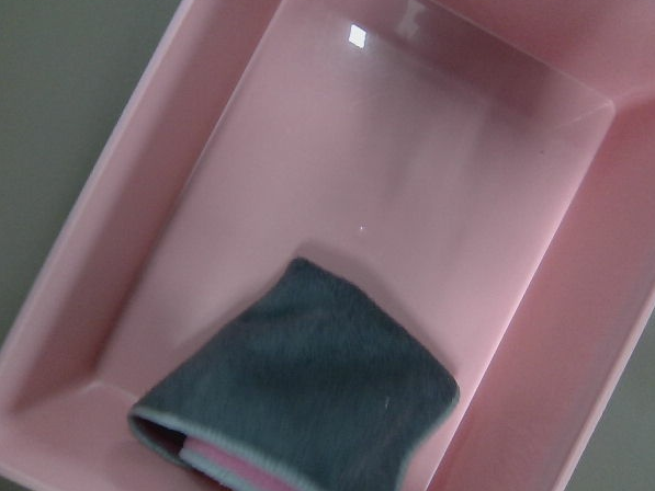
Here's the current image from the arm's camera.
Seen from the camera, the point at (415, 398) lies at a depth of 28 cm.
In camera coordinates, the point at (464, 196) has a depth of 32 cm.
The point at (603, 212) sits 29 cm from the camera.
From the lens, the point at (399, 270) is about 32 cm away.
